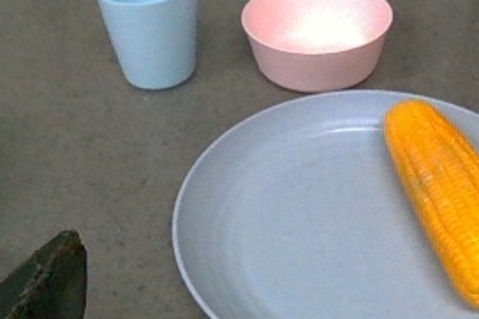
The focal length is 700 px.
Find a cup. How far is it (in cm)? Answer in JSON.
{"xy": [164, 20], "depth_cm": 50.9}
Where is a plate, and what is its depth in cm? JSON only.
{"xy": [305, 256], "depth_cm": 39.8}
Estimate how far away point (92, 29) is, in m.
0.634
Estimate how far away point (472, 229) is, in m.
0.356
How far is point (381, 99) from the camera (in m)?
0.488
